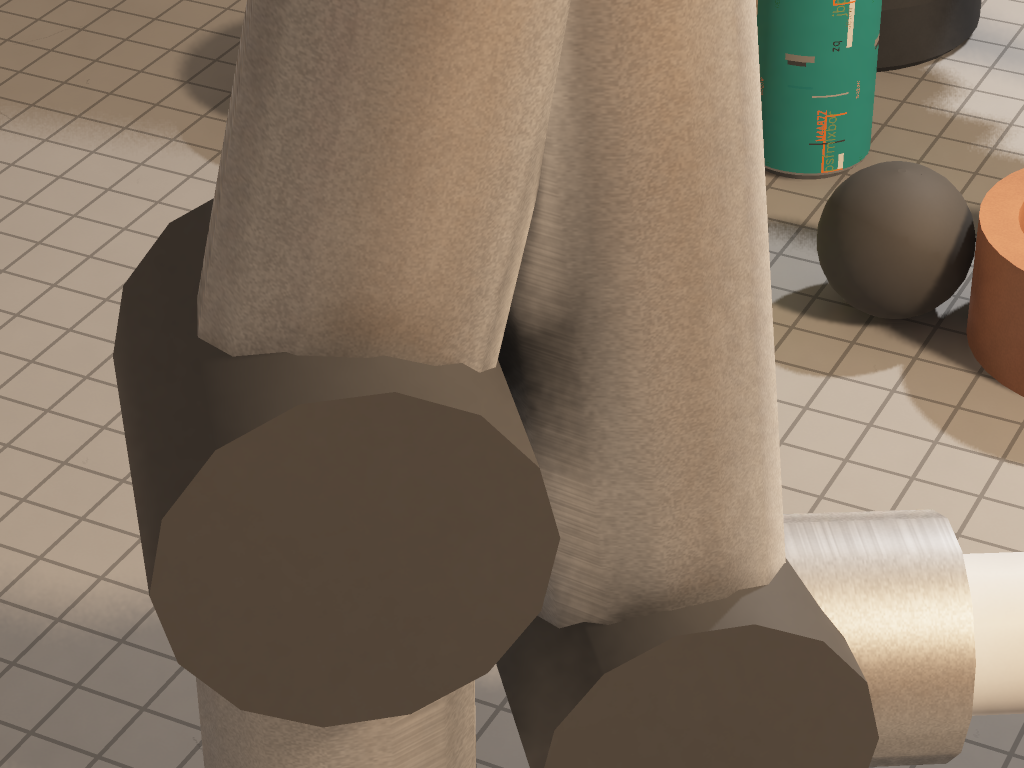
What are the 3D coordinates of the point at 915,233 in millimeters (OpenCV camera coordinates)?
(141, -53, 891)

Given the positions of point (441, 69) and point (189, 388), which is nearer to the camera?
point (441, 69)

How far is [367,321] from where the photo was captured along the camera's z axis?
488 millimetres

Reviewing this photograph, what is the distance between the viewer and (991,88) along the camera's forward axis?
1.08 meters

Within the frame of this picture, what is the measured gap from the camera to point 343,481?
49.1 centimetres

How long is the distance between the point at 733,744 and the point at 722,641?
0.103 feet

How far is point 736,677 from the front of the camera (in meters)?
0.58

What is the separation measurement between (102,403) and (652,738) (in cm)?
35.7

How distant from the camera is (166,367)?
1.699 ft

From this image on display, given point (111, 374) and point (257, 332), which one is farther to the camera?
point (111, 374)

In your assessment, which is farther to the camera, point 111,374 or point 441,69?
point 111,374

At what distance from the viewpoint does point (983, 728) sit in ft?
2.43

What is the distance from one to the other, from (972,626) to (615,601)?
0.09 m

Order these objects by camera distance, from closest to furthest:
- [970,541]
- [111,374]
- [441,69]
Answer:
[441,69], [970,541], [111,374]

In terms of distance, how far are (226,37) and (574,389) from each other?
0.63 meters

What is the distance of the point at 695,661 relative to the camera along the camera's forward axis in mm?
572

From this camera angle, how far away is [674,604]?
57.4cm

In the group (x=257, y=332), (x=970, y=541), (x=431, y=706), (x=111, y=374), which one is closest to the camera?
(x=257, y=332)

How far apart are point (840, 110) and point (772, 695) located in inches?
17.96

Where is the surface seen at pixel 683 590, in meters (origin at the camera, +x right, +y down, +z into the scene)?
(0.038, 0.046, 0.572)

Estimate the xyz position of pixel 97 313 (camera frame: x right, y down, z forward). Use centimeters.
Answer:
(-15.2, -2.6, 93.4)

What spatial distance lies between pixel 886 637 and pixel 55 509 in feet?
1.09

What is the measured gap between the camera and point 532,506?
0.50m
